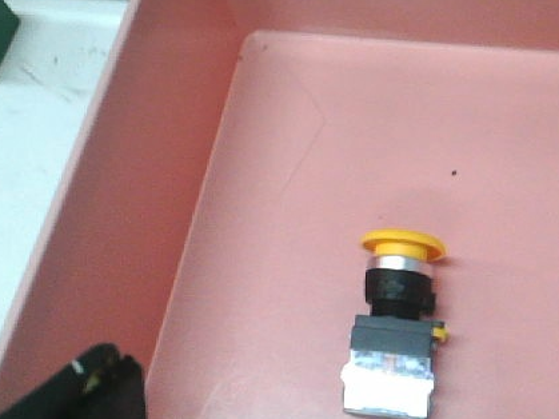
<question>how much do we shift the wrist sideways to center the fingers on the pink bin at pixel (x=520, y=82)
[A] 0.091 metres left
[B] 0.091 metres right</question>
<answer>B</answer>
<question>Determine if the end effector, advanced 0.6 metres along its pointing direction, would still be short of the pink bin.
[A] Yes
[B] No</question>
<answer>B</answer>
<question>I'm the arm. In my wrist camera, how far is the pink bin above or below where I'm pointing?</question>
<answer>0.010 metres up</answer>
